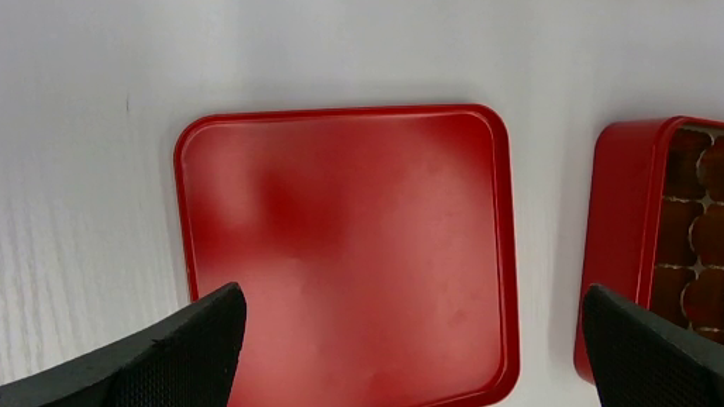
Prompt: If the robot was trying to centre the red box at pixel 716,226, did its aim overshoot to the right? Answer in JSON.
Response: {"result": "no"}

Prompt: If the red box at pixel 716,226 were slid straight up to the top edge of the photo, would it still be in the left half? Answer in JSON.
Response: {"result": "no"}

